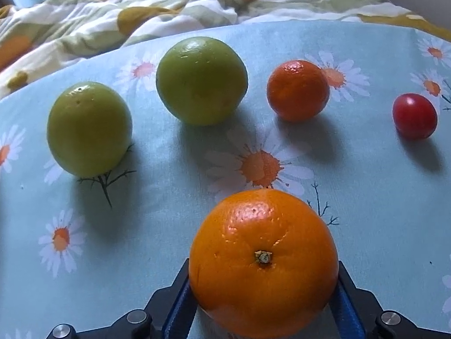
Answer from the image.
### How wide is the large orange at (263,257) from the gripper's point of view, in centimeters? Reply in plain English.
The span of the large orange at (263,257) from edge to edge is 5.4 cm.

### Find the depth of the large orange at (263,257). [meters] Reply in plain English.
In this image, the depth of the large orange at (263,257) is roughly 0.084 m.

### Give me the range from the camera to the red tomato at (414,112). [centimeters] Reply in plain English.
From where the picture was taken, the red tomato at (414,112) is about 14.8 cm away.

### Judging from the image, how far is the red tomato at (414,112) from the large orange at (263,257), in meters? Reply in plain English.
The red tomato at (414,112) and the large orange at (263,257) sit about 0.135 m from each other.

